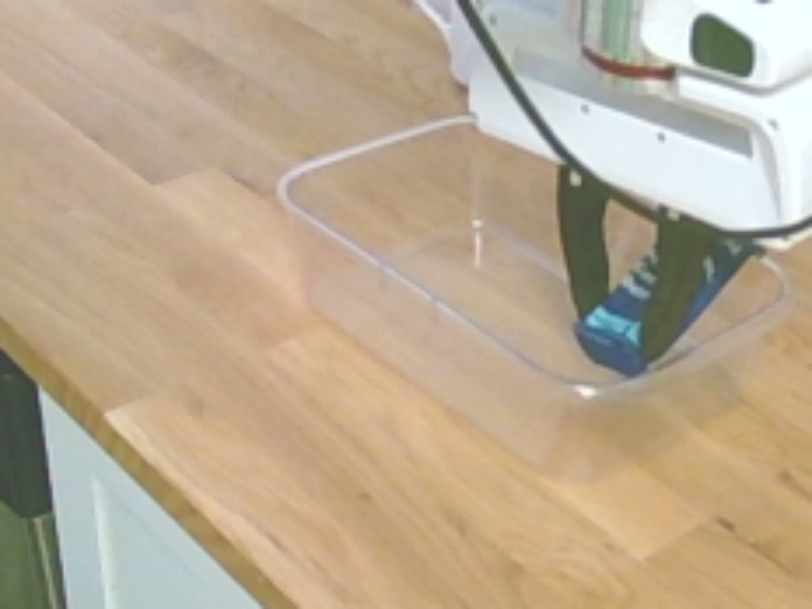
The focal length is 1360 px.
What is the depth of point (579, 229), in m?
0.709
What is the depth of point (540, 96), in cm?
67.6
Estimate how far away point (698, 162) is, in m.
0.630
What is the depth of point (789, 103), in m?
0.582
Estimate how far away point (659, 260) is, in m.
0.682
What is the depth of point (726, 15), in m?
0.572
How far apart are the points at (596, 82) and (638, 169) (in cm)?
4.6
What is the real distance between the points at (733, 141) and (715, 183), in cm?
2.2
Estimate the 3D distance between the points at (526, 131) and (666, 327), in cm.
12.4
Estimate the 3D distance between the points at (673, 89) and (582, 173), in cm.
8.3
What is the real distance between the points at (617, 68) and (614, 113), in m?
0.033
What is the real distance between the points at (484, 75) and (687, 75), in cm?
13.3
